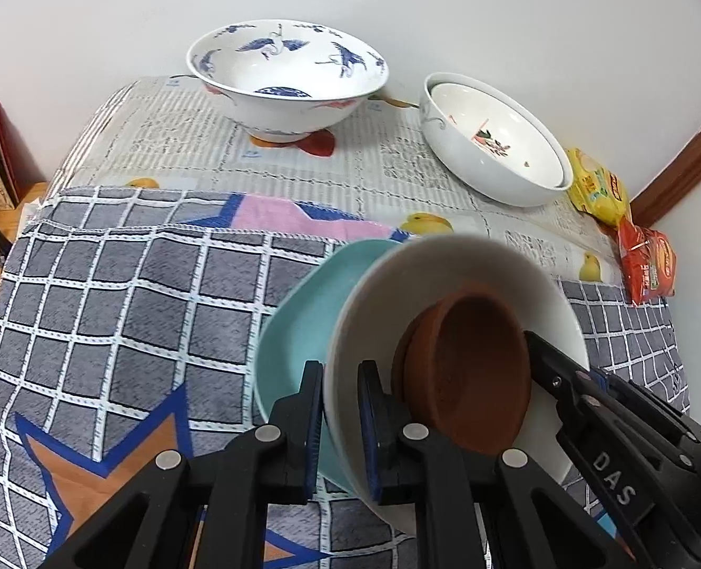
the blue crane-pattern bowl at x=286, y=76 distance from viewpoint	11.8 inches
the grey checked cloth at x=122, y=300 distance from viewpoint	6.5 inches
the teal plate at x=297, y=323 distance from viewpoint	7.1 inches
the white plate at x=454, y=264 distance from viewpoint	5.3 inches
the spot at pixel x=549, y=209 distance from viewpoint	14.1 inches
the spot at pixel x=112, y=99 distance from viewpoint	10.3 inches
